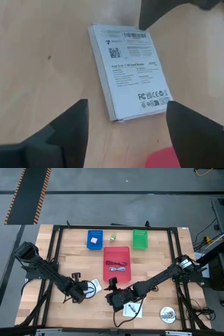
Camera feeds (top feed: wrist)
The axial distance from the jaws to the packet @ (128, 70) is 12.8 cm.
